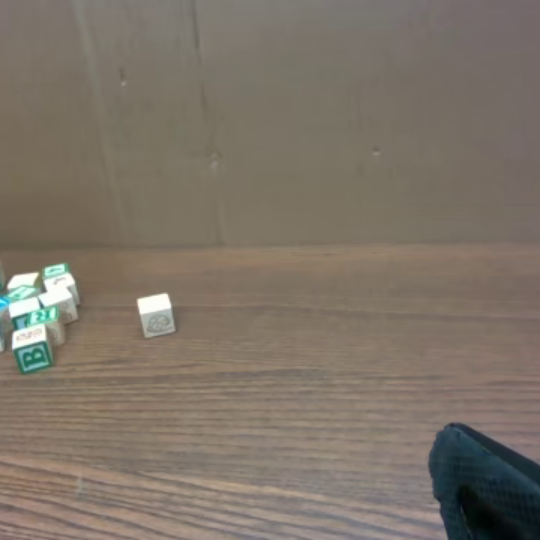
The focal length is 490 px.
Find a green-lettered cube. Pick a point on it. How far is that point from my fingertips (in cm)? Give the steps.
Where the fingertips would meet: at (198, 446), depth ≈ 9.5 cm
Green-lettered cube: at (29, 339), depth ≈ 44.0 cm
Ahead = object depth − fingertip depth = 44.0 − 9.5 = 34.5 cm
Right of the fingertips ≈ -15.4 cm
Down from the fingertips ≈ 3.0 cm
Straight-line distance = √(ahead² + right² + down²) = √(34.5² + (-15.4)² + 3.0²) = 37.9 cm
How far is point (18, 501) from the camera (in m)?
0.315
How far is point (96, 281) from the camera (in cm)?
60.5
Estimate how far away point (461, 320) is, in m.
0.432
